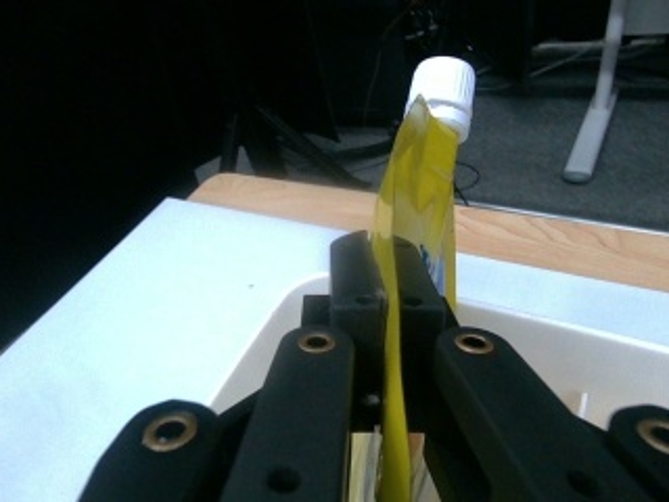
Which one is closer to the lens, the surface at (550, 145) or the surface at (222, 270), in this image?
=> surface at (222, 270)
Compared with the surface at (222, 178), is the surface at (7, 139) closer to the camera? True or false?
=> False.
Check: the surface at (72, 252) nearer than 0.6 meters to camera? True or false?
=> False.
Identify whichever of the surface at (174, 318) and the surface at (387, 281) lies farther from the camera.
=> surface at (174, 318)
